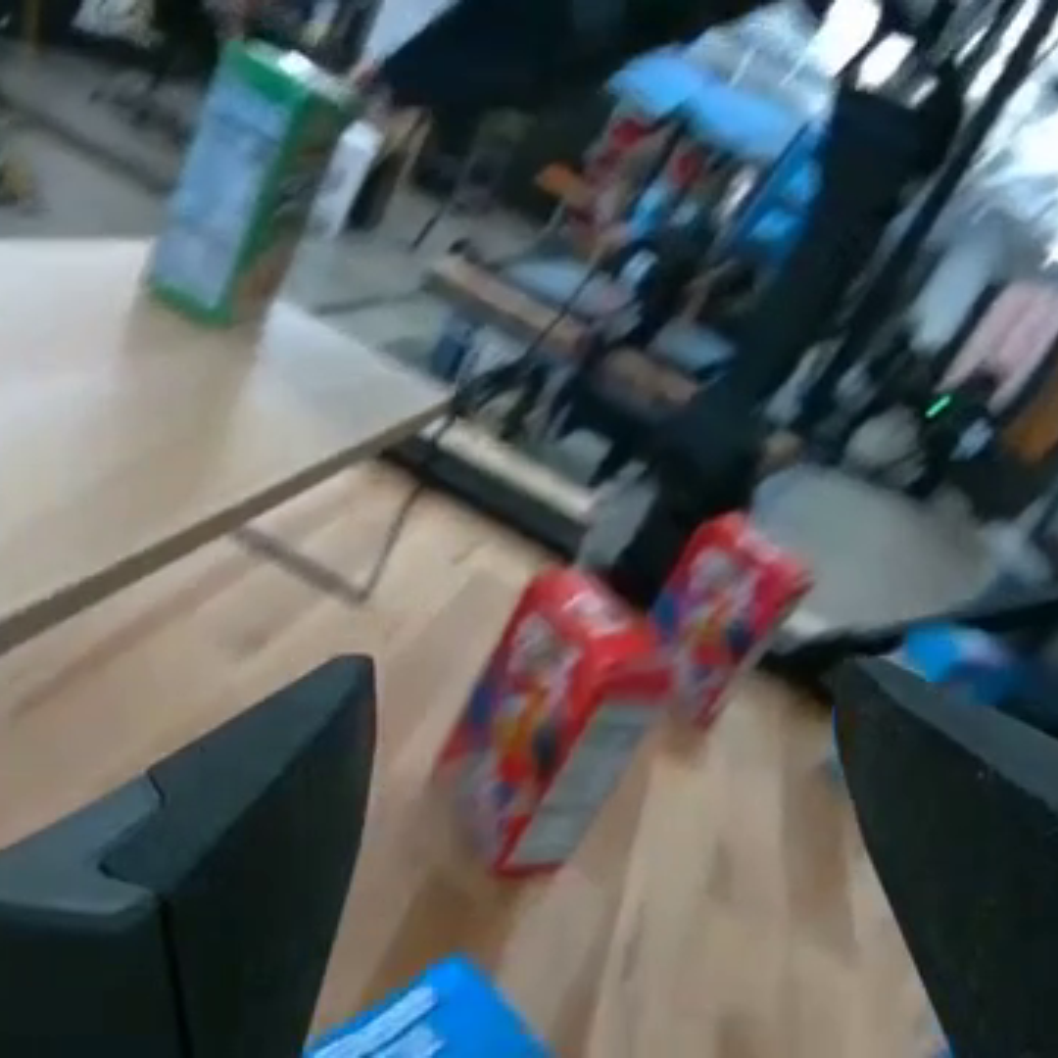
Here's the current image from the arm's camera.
[request] Ranking the green box at pixel 280,107 and the blue box at pixel 471,1015 by distance from the camera, which comes out farther?
[reply] The green box.
[request] How wide is the red box at pixel 568,700, so I know how far to open the claw?
[reply] 0.080 m.
[request] The red box at pixel 568,700: how long?
[reply] 0.128 m.
